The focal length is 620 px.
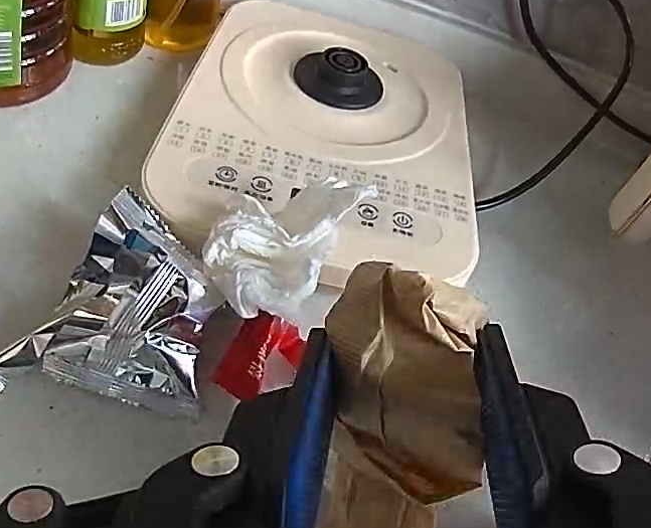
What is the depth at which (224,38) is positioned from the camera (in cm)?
36.2

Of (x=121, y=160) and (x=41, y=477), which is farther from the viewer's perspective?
(x=121, y=160)

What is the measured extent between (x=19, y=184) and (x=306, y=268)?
163 mm

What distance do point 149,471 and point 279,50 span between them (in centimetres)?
26.0

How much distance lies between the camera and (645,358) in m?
0.314

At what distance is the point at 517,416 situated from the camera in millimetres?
91

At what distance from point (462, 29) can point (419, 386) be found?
13.80 inches

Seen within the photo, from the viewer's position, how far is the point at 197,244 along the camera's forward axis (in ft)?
0.881

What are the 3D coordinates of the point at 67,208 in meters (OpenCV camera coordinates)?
(-0.127, -0.024, 0.286)

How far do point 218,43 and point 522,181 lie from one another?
8.28 inches

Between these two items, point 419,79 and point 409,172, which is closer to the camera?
point 409,172

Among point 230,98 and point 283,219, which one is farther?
point 230,98

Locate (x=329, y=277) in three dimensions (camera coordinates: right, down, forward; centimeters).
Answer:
(0.2, 0.6, 27.9)

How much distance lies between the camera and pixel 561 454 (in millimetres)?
82

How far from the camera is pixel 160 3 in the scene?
1.183 feet

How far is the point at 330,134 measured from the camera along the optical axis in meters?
0.330

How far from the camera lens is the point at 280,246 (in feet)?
0.781

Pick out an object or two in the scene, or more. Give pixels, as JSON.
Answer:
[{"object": "crumpled brown paper bag", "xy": [402, 401]}]
